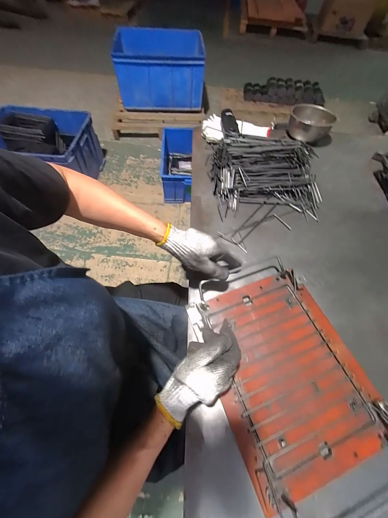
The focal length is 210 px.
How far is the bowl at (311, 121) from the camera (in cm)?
70.1
